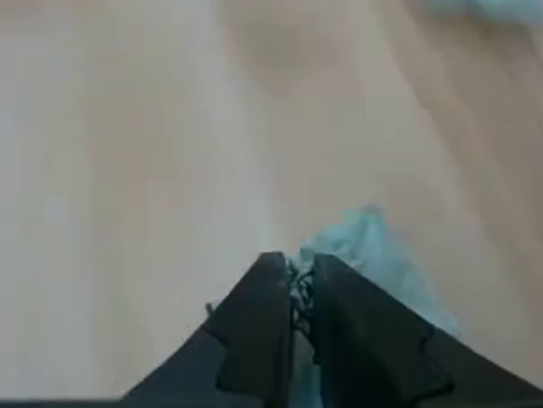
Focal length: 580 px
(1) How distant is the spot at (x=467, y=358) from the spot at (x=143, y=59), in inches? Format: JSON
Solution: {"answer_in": 5}
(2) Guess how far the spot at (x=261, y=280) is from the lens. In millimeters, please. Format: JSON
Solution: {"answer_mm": 93}
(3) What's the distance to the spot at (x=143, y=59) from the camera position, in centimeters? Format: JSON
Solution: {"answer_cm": 17}
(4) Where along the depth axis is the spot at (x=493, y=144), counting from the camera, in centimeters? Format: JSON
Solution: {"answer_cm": 14}
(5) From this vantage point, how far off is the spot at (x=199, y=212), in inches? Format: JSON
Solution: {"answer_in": 6}
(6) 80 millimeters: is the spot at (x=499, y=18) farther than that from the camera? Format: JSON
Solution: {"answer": true}
